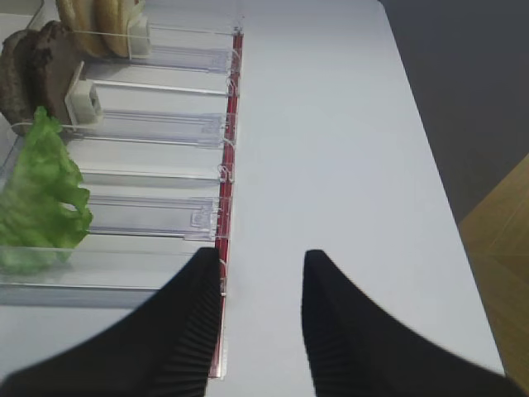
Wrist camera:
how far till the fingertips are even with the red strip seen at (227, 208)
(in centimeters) 20.6
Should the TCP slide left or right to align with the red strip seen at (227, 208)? left
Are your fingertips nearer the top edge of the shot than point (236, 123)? no
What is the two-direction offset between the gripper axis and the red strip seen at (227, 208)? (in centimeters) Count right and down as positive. (-3.1, 7.5)
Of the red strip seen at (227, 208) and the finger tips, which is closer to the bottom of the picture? the finger tips
